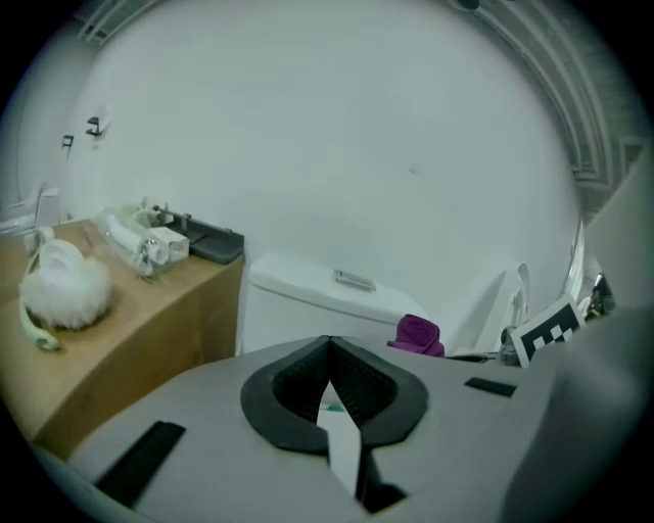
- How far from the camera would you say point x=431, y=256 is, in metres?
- 0.466 meters
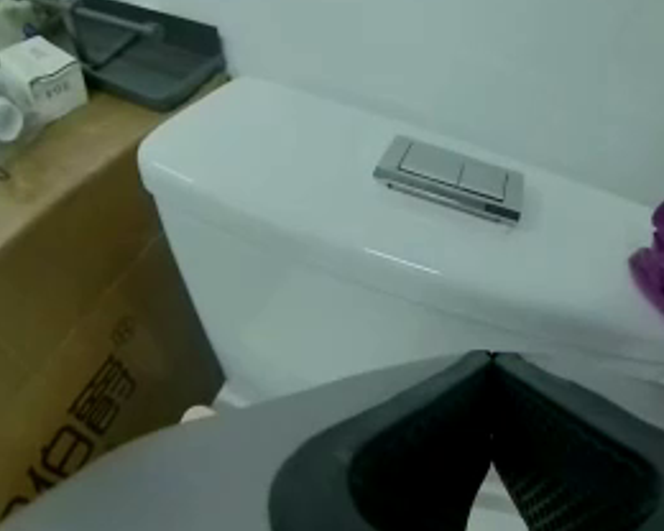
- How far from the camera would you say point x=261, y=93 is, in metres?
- 0.284 meters
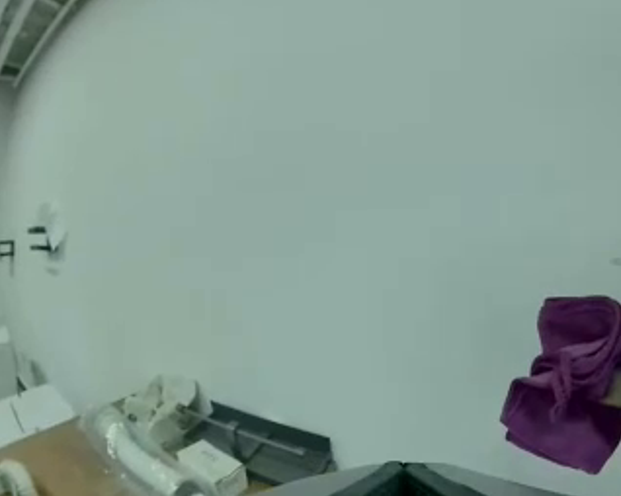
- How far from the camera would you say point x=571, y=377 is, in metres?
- 0.107 meters
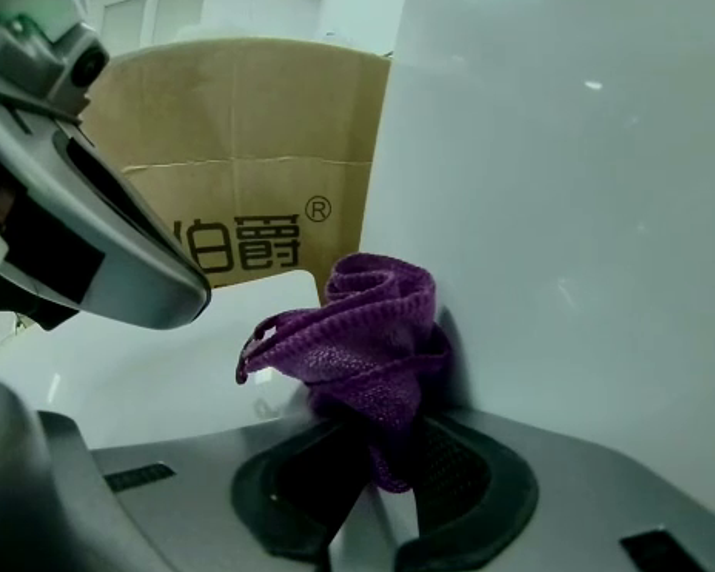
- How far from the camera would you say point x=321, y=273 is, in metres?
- 0.348 meters
